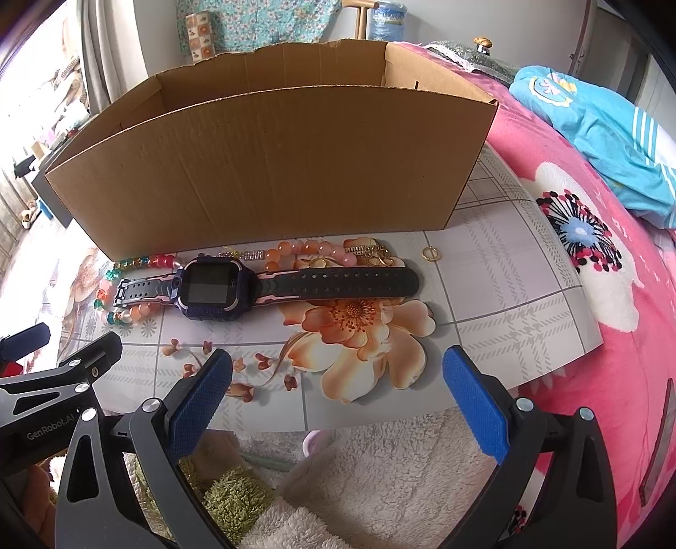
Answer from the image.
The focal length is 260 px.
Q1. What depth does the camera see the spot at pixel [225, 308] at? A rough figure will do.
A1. About 6 in

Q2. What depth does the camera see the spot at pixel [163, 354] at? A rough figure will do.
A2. About 6 in

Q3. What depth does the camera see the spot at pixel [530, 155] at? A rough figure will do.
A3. About 9 in

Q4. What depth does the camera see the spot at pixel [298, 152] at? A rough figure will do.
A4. About 5 in

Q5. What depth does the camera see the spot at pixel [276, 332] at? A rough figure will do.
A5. About 6 in

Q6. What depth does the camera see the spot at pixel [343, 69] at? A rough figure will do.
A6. About 10 in

